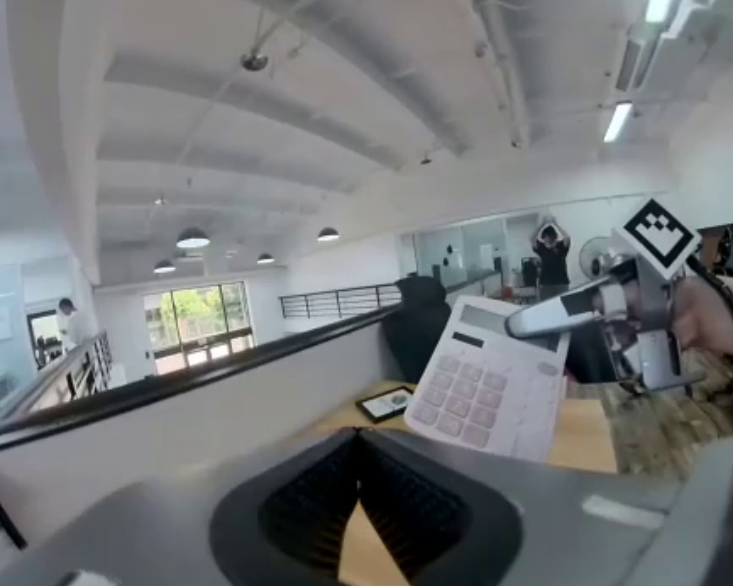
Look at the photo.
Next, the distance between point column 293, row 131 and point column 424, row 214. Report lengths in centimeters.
322.7 cm
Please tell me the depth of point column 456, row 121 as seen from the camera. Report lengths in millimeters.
3923 mm
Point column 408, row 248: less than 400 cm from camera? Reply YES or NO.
NO
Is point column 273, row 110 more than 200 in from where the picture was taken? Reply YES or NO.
NO
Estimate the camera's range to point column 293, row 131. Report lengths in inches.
148.3 in
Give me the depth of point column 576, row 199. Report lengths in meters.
4.017 m
